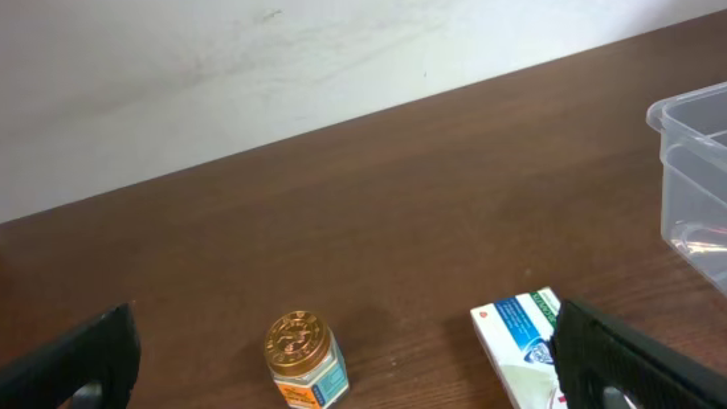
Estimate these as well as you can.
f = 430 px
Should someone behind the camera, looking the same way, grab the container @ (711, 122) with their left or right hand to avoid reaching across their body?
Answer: right
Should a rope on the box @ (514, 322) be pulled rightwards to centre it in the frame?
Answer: no
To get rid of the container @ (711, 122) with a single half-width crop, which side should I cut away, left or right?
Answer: right
